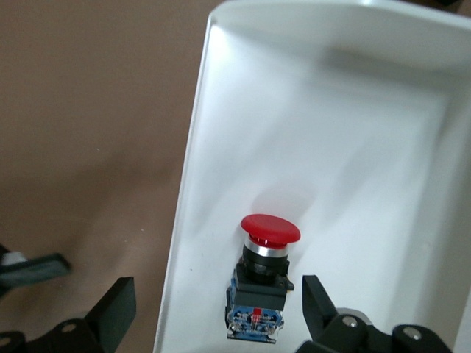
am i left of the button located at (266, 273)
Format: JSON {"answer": true}
